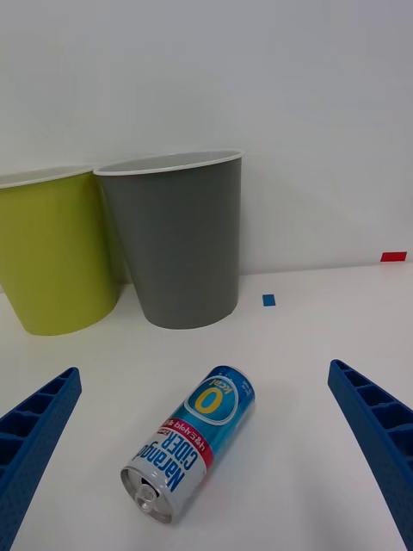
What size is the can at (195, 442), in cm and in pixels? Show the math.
Actual size ≈ 13.9 cm
Edge pixels: (138, 506), (250, 382)
Size in pixels = √((250 - 138)² + (506 - 382)²) = 167 px
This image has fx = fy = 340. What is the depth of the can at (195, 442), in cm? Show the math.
Distance = focal length × actual size / size in pixels = 340 × 13.9 / 167 = 28.3 cm
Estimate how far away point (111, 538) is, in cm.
25.0
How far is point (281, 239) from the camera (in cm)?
61.5
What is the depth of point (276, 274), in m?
0.624
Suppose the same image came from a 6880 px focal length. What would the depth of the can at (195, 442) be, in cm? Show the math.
Distance = focal length × actual size / size in pixels = 6880 × 13.9 / 167 = 572.6 cm
